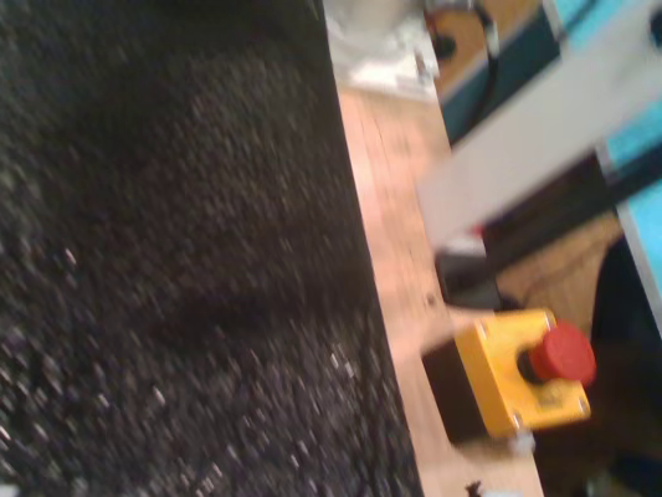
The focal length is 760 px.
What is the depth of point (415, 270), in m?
0.54
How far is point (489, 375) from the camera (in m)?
0.45
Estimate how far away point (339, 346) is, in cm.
37.5
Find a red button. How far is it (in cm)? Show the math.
Pixel: (564, 354)
Edge pixels: (543, 337), (589, 384)
Size in pixels = sqrt((589 - 543)**2 + (384 - 337)**2) = 66 px
Physical size ~ 3.9 cm
Depth = focal length * physical size / size in pixels = 760 * 3.9 / 66 = 44.9 cm
